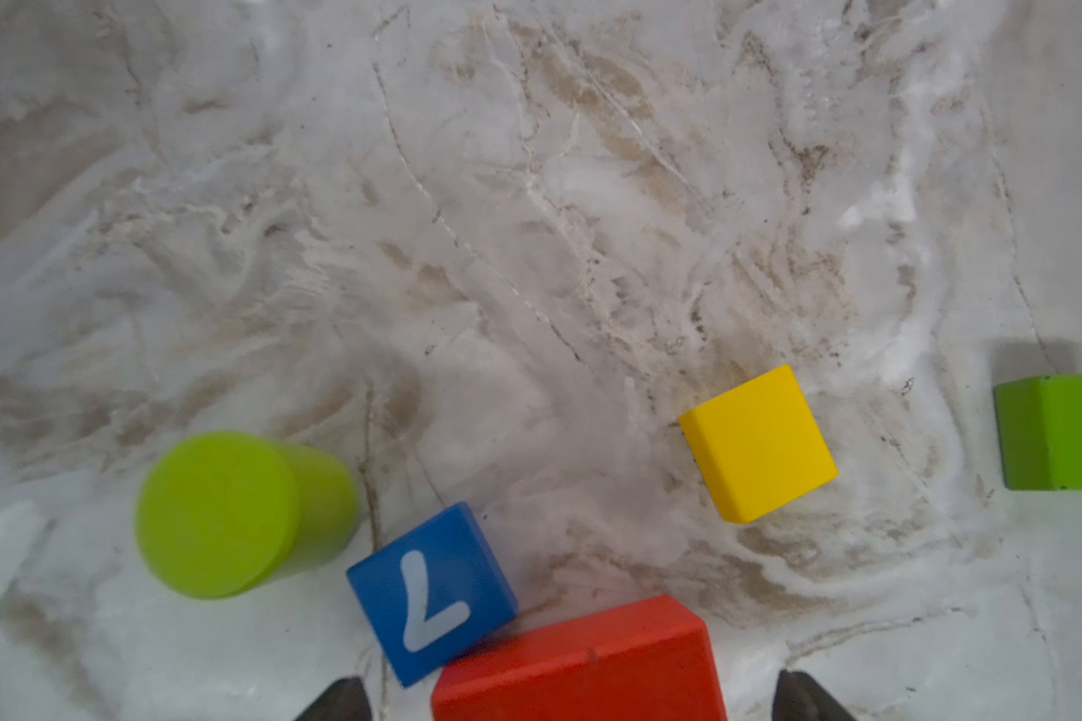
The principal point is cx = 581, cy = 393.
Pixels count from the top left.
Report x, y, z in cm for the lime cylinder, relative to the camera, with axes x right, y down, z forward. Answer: (-6.3, 1.6, 9.7)
